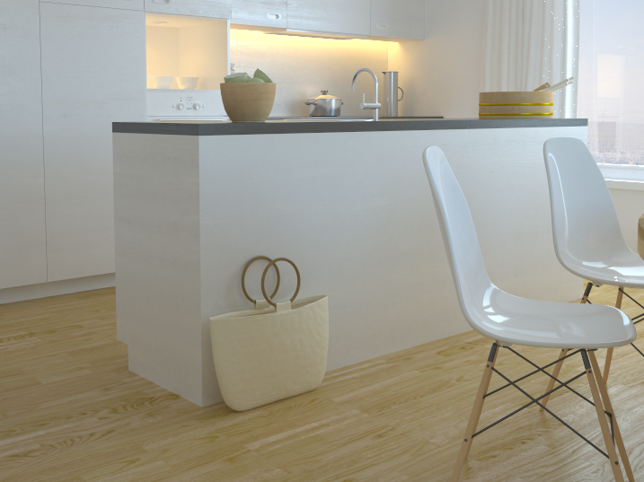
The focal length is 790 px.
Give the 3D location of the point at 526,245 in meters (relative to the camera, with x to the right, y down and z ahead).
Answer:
(0.99, 0.02, 3.89)

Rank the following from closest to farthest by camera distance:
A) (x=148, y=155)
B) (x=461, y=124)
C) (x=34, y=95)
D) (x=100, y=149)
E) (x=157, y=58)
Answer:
(x=148, y=155) < (x=461, y=124) < (x=34, y=95) < (x=100, y=149) < (x=157, y=58)

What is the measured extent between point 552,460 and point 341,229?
1.13 metres

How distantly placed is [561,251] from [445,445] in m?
0.73

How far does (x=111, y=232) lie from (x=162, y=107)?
77 centimetres

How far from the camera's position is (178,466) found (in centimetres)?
227

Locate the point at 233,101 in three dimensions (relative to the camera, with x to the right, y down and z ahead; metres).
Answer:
(-0.32, -0.50, 2.80)

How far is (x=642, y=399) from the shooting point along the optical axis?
2.81 m

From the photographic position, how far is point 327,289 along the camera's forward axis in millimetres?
3030

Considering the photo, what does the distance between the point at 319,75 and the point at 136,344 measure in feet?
11.5

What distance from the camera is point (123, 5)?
423 cm

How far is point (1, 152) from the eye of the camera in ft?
12.8

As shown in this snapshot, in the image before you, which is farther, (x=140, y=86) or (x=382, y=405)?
(x=140, y=86)

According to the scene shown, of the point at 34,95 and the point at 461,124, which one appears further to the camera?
the point at 34,95

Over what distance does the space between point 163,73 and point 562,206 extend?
3.19 metres

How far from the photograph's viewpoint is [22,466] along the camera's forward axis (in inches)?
88.8

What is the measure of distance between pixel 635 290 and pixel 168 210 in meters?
2.88

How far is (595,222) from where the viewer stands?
2797 millimetres

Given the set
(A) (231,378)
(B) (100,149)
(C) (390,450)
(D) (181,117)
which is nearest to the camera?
(C) (390,450)

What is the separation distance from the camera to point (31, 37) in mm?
3920

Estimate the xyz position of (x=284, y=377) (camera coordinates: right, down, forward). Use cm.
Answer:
(-13, 46, 274)

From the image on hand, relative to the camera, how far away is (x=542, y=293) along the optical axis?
4.03 metres

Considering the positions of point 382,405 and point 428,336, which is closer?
point 382,405
